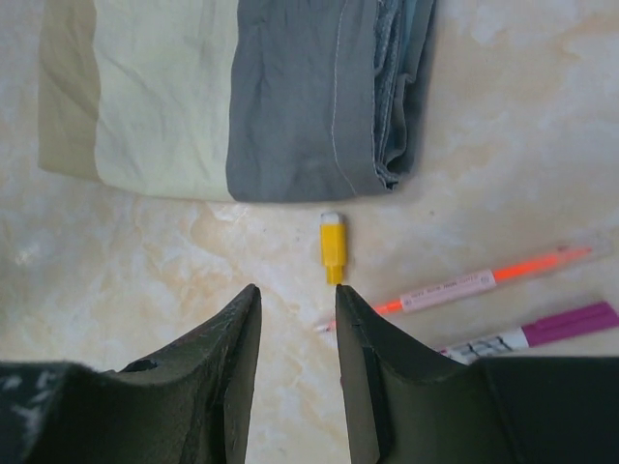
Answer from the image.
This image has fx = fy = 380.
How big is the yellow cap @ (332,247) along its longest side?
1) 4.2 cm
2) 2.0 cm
1
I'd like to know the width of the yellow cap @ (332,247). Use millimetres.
15 mm.
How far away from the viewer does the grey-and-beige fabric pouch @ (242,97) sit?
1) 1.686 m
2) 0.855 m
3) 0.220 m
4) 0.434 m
3
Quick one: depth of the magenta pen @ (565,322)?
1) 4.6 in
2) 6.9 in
2
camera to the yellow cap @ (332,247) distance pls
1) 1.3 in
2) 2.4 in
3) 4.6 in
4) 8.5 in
4
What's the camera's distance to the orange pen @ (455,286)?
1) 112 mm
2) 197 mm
2
